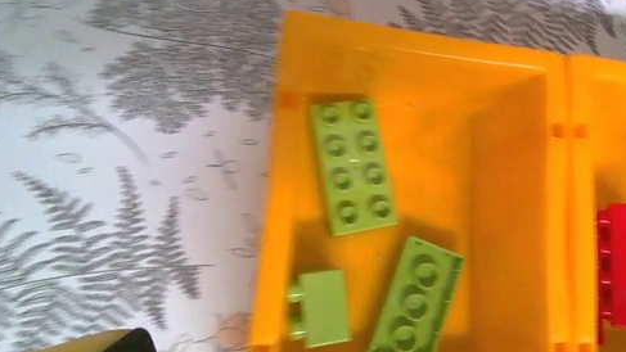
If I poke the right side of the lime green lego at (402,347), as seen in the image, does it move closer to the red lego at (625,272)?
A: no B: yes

A

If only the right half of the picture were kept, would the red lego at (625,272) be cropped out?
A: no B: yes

A

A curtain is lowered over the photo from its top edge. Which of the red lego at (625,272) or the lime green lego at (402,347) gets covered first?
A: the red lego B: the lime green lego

A

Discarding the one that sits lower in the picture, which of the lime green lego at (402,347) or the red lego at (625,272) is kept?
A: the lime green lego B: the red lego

B

